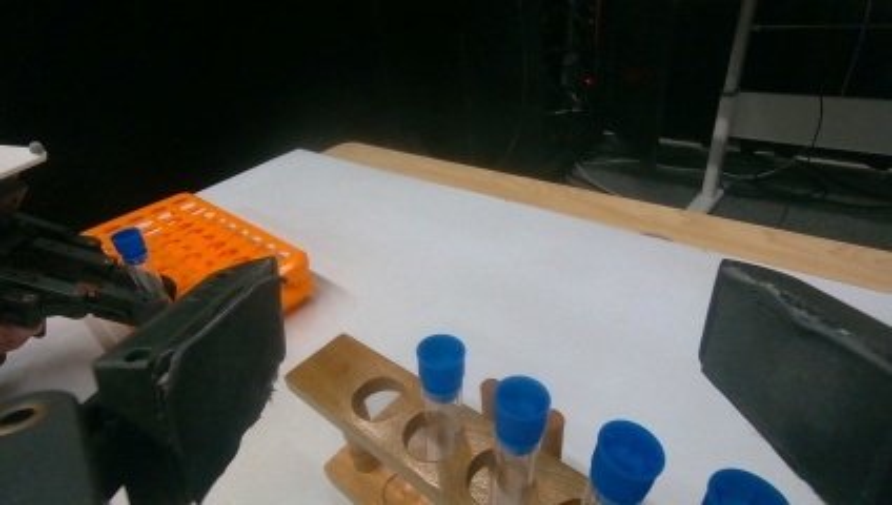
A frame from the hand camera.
<question>Say which is more distant from the camera: the end test tube @ (440, 348) or the orange rack @ (203, 240).</question>
<answer>orange rack</answer>
<question>How long does the blue cap @ (522, 398) measure from end to end? Use m. Round it.</question>
<answer>0.02</answer>
<question>Give an estimate of the distance between the end test tube @ (440, 348) and the blue cap @ (522, 398). Use m. Round it.</question>
<answer>0.03</answer>
